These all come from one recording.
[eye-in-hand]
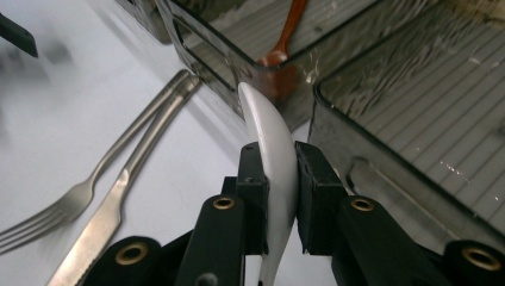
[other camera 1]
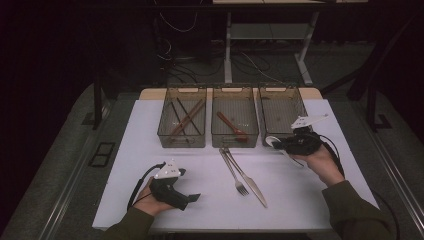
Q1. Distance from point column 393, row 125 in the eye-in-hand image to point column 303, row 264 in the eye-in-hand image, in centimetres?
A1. 12.2 cm

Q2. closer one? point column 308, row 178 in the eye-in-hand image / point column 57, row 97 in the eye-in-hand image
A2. point column 308, row 178 in the eye-in-hand image

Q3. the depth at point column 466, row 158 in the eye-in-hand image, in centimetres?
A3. 17.5 cm

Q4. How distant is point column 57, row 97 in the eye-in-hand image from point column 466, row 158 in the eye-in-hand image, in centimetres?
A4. 35.2 cm

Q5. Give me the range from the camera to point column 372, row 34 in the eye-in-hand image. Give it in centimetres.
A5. 17.6 cm

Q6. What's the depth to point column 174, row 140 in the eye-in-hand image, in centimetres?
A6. 21.2 cm

